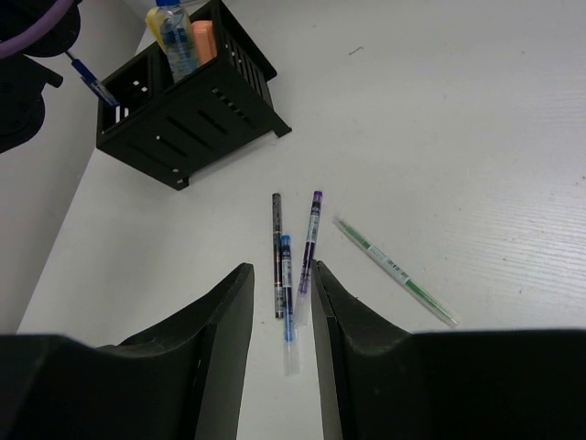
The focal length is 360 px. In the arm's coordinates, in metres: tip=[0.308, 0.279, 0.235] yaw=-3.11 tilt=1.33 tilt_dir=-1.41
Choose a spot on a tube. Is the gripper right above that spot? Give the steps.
Tube: at (175, 38)
Where the gripper would land: (401, 330)
Error right in the picture ≈ -0.151 m
Error up in the picture ≈ 0.277 m
Picture right, in the arm's axes = (cos(yaw), sin(yaw)) = (cos(-3.11), sin(-3.11)) = (-1.000, -0.032)
Picture up, in the arm's axes = (-sin(yaw), cos(yaw)) = (0.032, -1.000)
Move = error right * picture right + error up * picture up = -0.151 * (-1.000, -0.032) + 0.277 * (0.032, -1.000) = (0.160, -0.272) m
Goal = tip + move = (0.308, 0.279) + (0.160, -0.272) = (0.468, 0.007) m
Length of the move = sqrt(0.160^2 + (-0.272)^2) = 0.316 m
Lined up (within 0.02 m)? 0.316 >= 0.02, so no
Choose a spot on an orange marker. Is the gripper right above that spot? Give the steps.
Orange marker: at (203, 38)
Where the gripper would land: (401, 330)
Error right in the picture ≈ -0.128 m
Error up in the picture ≈ 0.279 m
Picture right, in the arm's axes = (cos(yaw), sin(yaw)) = (cos(-3.11), sin(-3.11)) = (-1.000, -0.032)
Picture up, in the arm's axes = (-sin(yaw), cos(yaw)) = (0.032, -1.000)
Move = error right * picture right + error up * picture up = -0.128 * (-1.000, -0.032) + 0.279 * (0.032, -1.000) = (0.137, -0.275) m
Goal = tip + move = (0.308, 0.279) + (0.137, -0.275) = (0.445, 0.004) m
Length of the move = sqrt(0.137^2 + (-0.275)^2) = 0.307 m
Lined up (within 0.02 m)? 0.307 >= 0.02, so no
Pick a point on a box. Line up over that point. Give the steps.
Box: at (197, 110)
Where the gripper would land: (401, 330)
Error right in the picture ≈ -0.161 m
Error up in the picture ≈ 0.226 m
Picture right, in the arm's axes = (cos(yaw), sin(yaw)) = (cos(-3.11), sin(-3.11)) = (-1.000, -0.032)
Picture up, in the arm's axes = (-sin(yaw), cos(yaw)) = (0.032, -1.000)
Move = error right * picture right + error up * picture up = -0.161 * (-1.000, -0.032) + 0.226 * (0.032, -1.000) = (0.168, -0.221) m
Goal = tip + move = (0.308, 0.279) + (0.168, -0.221) = (0.476, 0.058) m
Length of the move = sqrt(0.168^2 + (-0.221)^2) = 0.278 m
Already lined up (within 0.02 m)? 0.278 >= 0.02, so no
